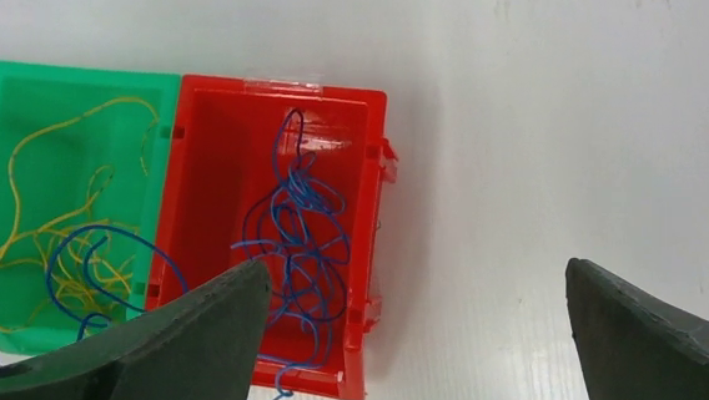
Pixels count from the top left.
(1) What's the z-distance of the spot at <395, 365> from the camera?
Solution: 35 centimeters.
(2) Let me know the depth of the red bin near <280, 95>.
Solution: 31 centimeters.
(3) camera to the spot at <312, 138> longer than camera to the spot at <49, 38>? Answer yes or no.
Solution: No.
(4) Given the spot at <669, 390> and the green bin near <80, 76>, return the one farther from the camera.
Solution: The green bin near <80, 76>.
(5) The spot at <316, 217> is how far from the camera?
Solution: 37 centimeters.
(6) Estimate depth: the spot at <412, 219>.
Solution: 36 centimeters.
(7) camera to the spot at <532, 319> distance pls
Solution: 34 centimeters.
